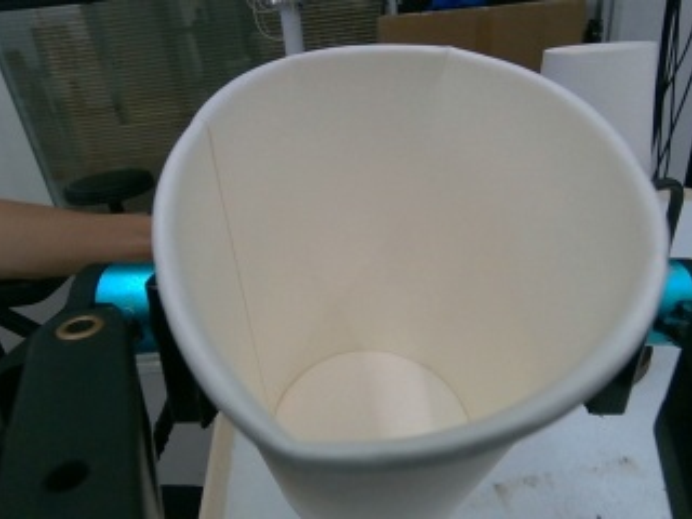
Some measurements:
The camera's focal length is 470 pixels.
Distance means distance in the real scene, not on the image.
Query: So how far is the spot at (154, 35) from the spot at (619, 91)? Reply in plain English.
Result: About 209 centimeters, straight-line.
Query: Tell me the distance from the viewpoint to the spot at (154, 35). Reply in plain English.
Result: About 191 centimeters from the camera.
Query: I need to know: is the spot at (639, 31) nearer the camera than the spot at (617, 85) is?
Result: nope
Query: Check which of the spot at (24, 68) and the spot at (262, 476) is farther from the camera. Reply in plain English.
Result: The spot at (24, 68) is further.
